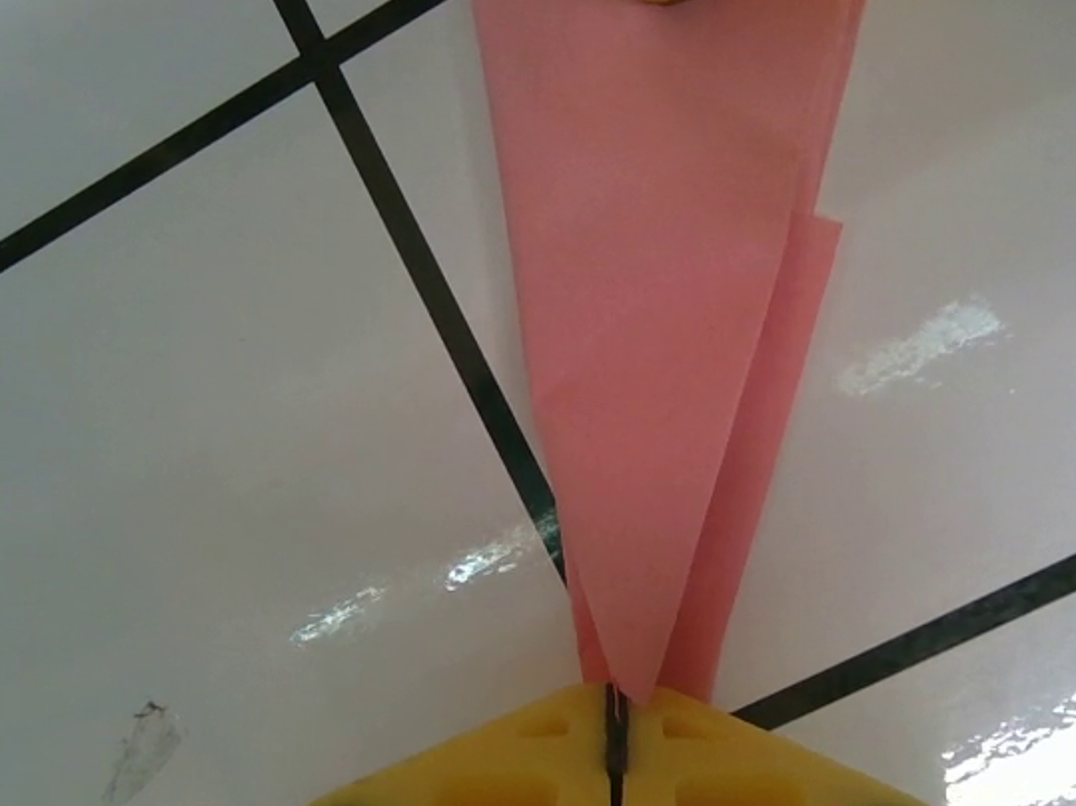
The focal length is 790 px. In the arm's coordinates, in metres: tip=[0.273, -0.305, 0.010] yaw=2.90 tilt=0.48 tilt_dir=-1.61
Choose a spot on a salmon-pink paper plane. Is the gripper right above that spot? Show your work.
Salmon-pink paper plane: pixel (651, 336)
Spot straight below the gripper: (622, 711)
Gap right in the picture ~ 0.004 m
Gap up in the picture ~ 0.045 m
Picture right, in the arm's axes = (cos(yaw), sin(yaw)) = (cos(2.90), sin(2.90)) = (-0.971, 0.239)
Picture up, in the arm's axes = (-sin(yaw), cos(yaw)) = (-0.239, -0.971)
Move = gap right * picture right + gap up * picture up = 0.004 * (-0.971, 0.239) + 0.045 * (-0.239, -0.971) = (-0.015, -0.043) m
Goal = tip + move = (0.273, -0.305) + (-0.015, -0.043) = (0.258, -0.348) m
Distance to move = sqrt((-0.015)**2 + (-0.043)**2) = 0.046 m
Lined up (within 0.02 m)? 0.046 >= 0.02, so no
